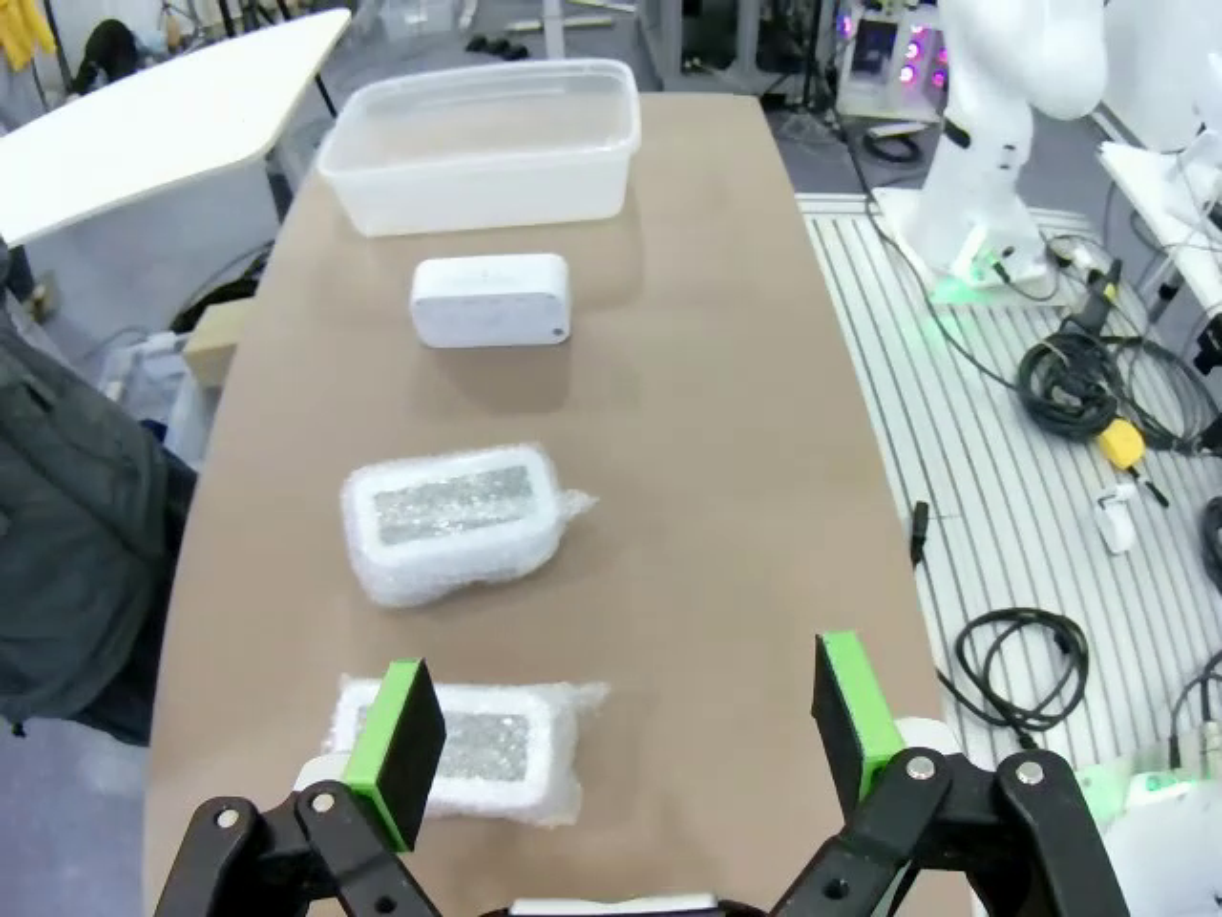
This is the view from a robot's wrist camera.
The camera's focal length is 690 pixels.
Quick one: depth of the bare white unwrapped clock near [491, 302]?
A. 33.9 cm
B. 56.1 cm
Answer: B
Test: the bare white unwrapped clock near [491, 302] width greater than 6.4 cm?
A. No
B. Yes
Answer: B
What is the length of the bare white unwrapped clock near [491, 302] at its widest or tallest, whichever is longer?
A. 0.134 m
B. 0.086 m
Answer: A
